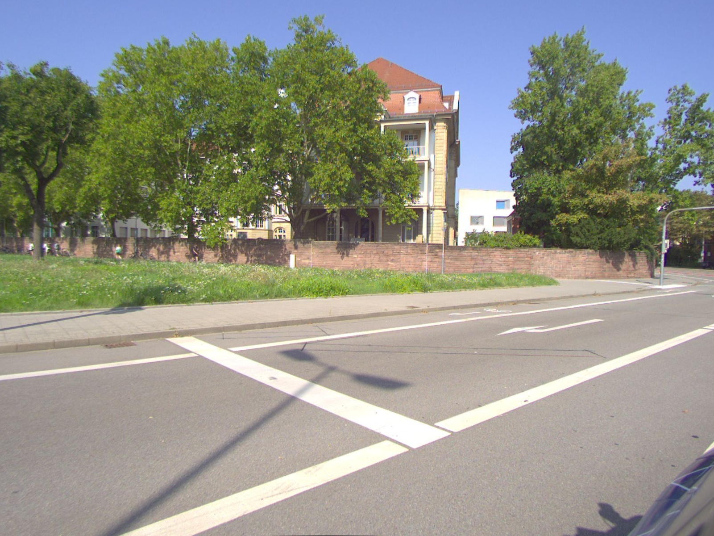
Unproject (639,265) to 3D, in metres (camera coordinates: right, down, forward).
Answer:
(24.21, -0.21, 39.79)

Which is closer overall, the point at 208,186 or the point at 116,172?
the point at 208,186

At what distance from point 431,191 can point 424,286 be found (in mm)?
30059

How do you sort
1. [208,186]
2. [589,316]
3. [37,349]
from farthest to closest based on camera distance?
[208,186] → [589,316] → [37,349]

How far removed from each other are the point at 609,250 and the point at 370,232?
2199 cm

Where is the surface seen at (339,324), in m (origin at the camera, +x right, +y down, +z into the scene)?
(-0.41, 1.25, 10.15)

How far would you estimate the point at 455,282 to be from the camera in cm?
2030

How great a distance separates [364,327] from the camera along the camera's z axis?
992cm

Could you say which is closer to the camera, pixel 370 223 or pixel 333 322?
pixel 333 322

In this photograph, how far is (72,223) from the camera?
56136 mm

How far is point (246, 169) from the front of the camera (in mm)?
30754

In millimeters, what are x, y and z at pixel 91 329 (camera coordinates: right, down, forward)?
(-4933, 1094, 7936)

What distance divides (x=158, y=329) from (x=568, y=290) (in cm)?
1873

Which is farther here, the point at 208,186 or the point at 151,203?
the point at 151,203

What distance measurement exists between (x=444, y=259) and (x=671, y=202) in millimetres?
21351

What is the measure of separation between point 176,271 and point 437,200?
33385mm

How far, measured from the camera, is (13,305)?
929cm

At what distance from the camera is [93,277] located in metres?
13.4

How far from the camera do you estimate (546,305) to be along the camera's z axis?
15.7 m

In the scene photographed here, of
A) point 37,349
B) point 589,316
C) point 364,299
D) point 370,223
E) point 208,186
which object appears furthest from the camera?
point 370,223

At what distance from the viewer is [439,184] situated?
46.1m

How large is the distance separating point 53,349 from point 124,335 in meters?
1.16

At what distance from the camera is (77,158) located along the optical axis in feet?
124
